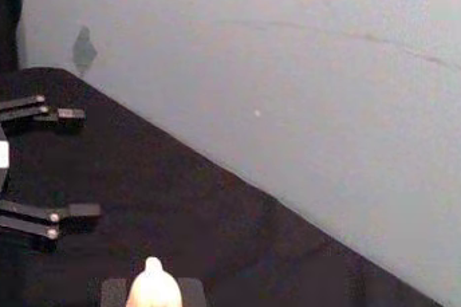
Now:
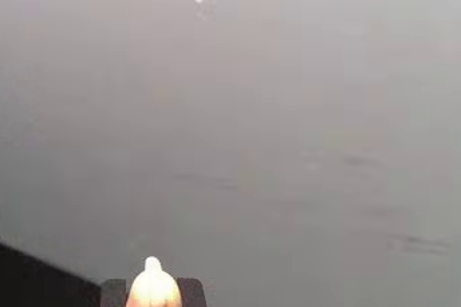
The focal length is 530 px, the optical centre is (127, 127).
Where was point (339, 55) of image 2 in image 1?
out of view
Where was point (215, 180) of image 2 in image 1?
[414, 50]
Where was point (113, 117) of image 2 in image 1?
out of view
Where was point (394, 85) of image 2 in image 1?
out of view
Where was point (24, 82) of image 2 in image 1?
out of view
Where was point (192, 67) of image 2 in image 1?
out of view
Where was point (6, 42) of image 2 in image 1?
out of view
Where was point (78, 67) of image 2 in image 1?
out of view
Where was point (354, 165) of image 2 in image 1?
out of view
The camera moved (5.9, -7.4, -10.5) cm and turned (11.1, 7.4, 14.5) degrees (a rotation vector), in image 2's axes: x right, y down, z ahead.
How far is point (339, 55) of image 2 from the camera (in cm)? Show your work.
Same point in image 1: out of view, so can't triangulate
Depth ≈ 38.9 cm
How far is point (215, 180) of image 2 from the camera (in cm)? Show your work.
Same point in image 1: (414, 50)
Lens distortion: small
Without the rotation = (414, 50) rotated by (-11.1, -7.4, -14.5) degrees = (313, 98)
Parallax in x = 313 − 215 = 98 px
Pixels from centre = 313 − 127 = 186 px
Depth = (focal length × move right − pixels from centre × move ahead) / parallax = (530 × 5.9 − 186 × (-10.5)) / 98 = (3127 − (-1953)) / 98 = 5080 / 98 = 51.8 cm
